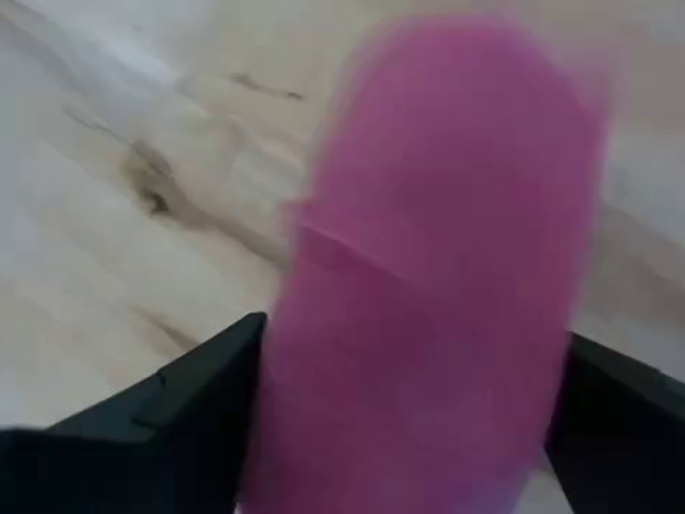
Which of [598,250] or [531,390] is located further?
[598,250]

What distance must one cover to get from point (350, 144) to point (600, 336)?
0.238ft

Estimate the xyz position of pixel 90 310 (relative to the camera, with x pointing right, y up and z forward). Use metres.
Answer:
(-0.074, -0.016, 0.138)

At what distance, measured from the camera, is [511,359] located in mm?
88

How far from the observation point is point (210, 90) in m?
0.14

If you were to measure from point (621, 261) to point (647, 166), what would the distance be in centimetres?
2.5

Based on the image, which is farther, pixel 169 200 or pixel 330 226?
pixel 169 200

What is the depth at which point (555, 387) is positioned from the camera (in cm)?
8.5

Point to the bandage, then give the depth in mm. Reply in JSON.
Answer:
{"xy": [428, 257], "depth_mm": 90}

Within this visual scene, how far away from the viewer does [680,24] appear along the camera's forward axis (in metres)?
0.11

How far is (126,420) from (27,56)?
16.2 cm

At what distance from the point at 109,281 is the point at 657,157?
152mm

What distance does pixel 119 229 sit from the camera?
141mm

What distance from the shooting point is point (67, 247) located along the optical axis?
0.14 meters

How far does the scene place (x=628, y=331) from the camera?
0.10 metres

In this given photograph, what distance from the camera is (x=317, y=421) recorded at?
0.282 ft

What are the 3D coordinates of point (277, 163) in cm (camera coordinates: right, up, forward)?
(-1.8, 2.7, 13.3)

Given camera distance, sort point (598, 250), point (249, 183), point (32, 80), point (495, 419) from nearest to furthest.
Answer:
point (495, 419)
point (598, 250)
point (249, 183)
point (32, 80)
